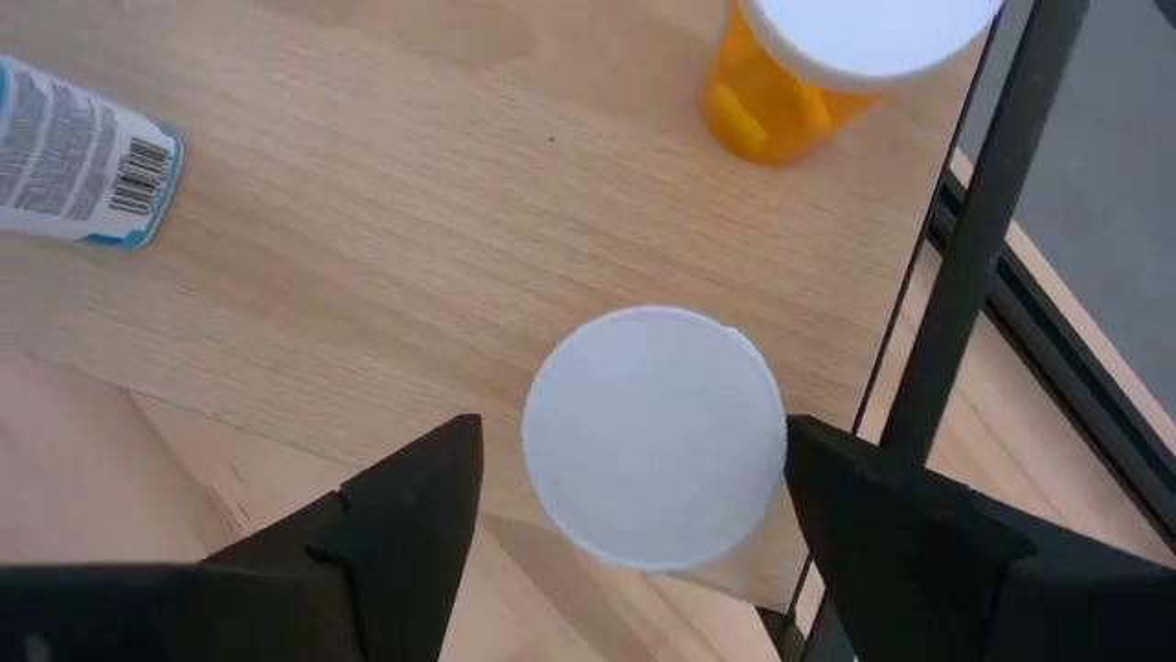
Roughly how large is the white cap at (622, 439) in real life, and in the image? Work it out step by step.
Actual span ≈ 4.4 cm
Edges: (522, 439), (785, 439)
Apparent span = 785 - 522 = 263 px
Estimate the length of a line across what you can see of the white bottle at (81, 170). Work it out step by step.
Actual span ≈ 3.5 cm
Edges: (72, 237), (93, 94)
Apparent span = √((93 - 72)² + (237 - 94)²) = 145 px
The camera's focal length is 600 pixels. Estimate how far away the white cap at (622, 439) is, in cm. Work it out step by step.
Distance = focal length · actual span / apparent span = 600 · 4.4 / 263 = 10.0 cm
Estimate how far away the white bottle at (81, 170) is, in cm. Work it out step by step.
Distance = focal length · actual span / apparent span = 600 · 3.5 / 145 = 14.5 cm
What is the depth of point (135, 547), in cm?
32.4
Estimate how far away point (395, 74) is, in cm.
16.7
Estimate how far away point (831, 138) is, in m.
0.163
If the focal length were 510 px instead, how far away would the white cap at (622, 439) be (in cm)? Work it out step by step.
Distance = focal length · actual span / apparent span = 510 · 4.4 / 263 = 8.5 cm
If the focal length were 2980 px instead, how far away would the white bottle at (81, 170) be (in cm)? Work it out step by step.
Distance = focal length · actual span / apparent span = 2980 · 3.5 / 145 = 71.9 cm
